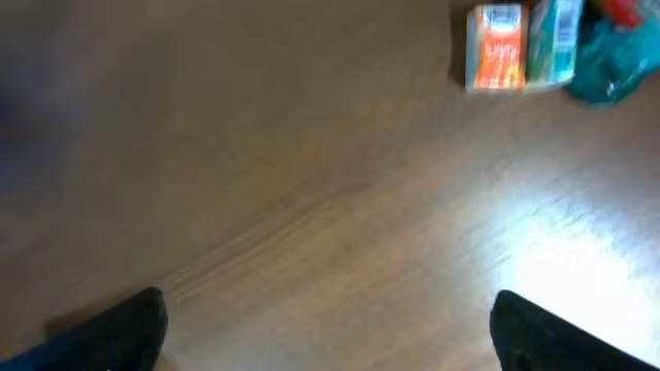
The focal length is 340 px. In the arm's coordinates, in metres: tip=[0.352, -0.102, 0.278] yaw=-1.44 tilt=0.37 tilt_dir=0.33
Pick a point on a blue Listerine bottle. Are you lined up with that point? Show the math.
Blue Listerine bottle: at (620, 40)
Going straight down, the gripper lands at: (347, 197)
Error right in the image ≈ 0.256 m
Error up in the image ≈ 0.157 m
Image right, in the arm's axes = (cos(yaw), sin(yaw)) = (cos(-1.44), sin(-1.44)) = (0.130, -0.991)
Image up, in the arm's axes = (-sin(yaw), cos(yaw)) = (0.991, 0.130)
Move = error right * image right + error up * image up = 0.256 * (0.130, -0.991) + 0.157 * (0.991, 0.130) = (0.189, -0.233) m
Goal = tip + move = (0.352, -0.102) + (0.189, -0.233) = (0.541, -0.335) m
Length of the move = sqrt(0.189^2 + (-0.233)^2) = 0.300 m
Lined up (within 0.02 m)? 0.300 >= 0.02, so no
